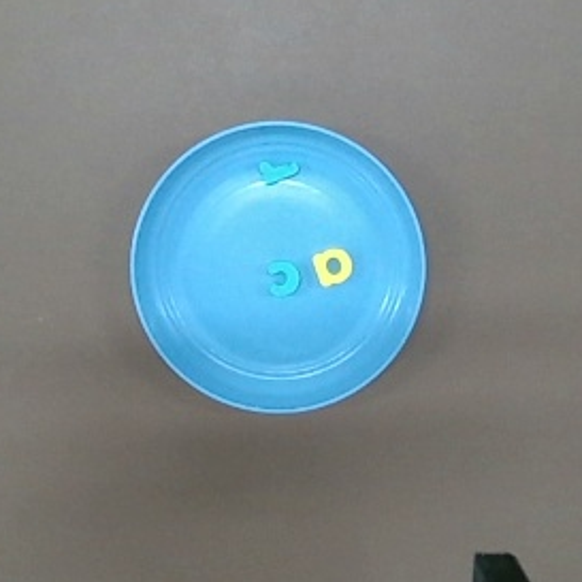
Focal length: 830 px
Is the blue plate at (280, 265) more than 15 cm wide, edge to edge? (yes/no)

Yes

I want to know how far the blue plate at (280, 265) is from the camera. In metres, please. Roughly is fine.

Approx. 0.57 m

